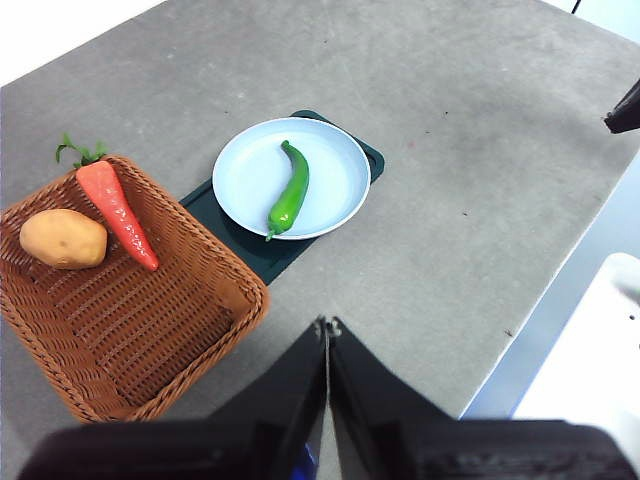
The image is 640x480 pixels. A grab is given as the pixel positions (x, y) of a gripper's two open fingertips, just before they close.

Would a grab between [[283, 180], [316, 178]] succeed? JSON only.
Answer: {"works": true}

